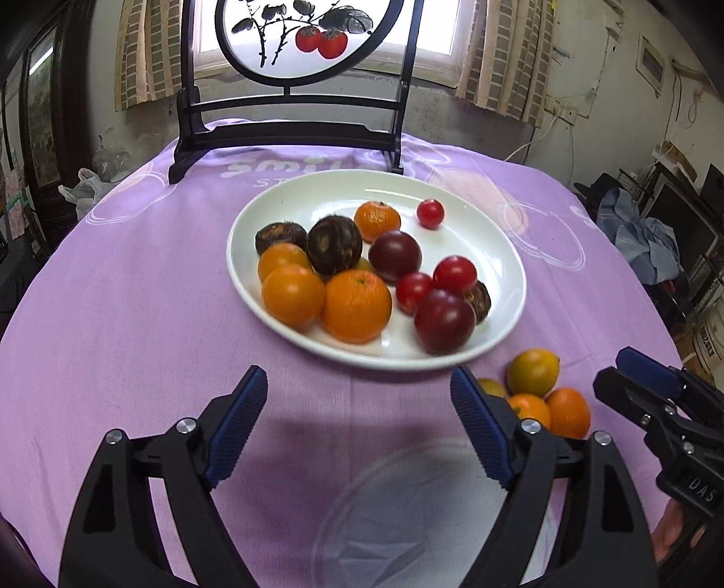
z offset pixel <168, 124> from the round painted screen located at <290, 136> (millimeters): 410
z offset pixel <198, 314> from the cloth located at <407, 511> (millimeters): 68
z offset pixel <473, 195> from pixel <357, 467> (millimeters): 223
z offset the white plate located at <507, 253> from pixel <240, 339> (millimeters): 57
